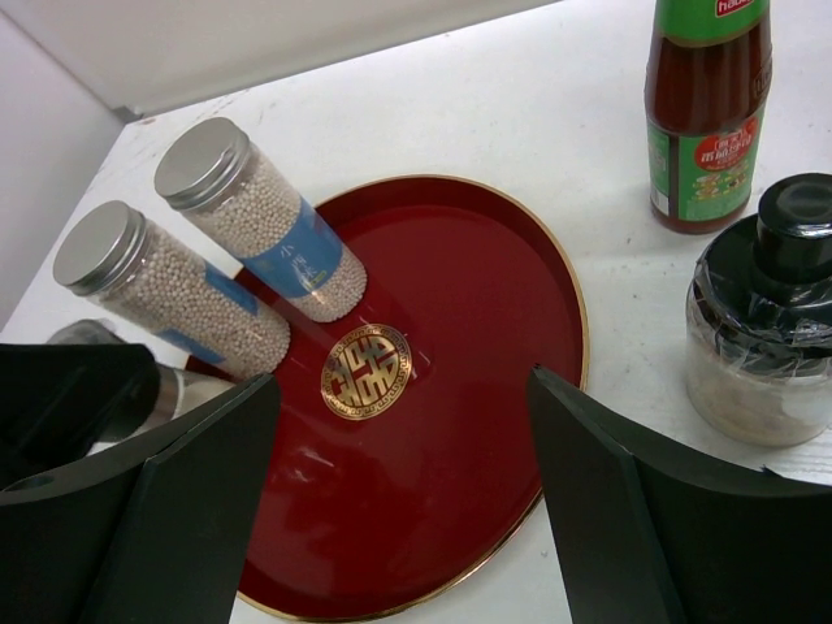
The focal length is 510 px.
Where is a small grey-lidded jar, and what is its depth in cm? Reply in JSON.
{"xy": [215, 176], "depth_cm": 26.6}
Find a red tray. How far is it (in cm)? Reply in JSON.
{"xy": [385, 506], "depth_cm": 29.9}
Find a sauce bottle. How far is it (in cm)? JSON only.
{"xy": [709, 68], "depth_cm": 21.0}
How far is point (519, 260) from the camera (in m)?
0.341
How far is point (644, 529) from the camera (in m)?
0.073
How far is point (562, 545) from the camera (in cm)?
11.5
